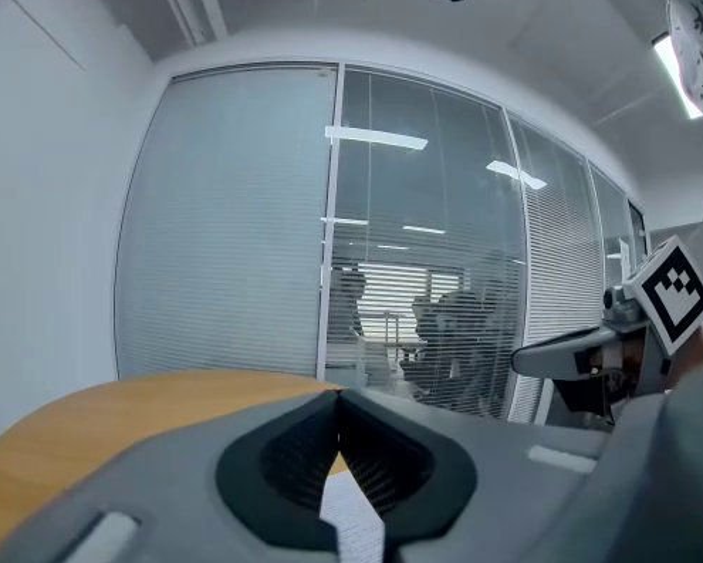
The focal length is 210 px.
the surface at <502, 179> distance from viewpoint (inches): 41.9
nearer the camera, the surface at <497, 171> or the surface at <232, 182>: surface at <232, 182>
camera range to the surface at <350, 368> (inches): 35.0
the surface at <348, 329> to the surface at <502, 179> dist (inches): 47.9
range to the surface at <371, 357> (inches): 35.6
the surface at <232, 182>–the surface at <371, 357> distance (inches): 39.9
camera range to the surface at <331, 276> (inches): 35.2
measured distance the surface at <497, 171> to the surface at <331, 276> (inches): 45.4
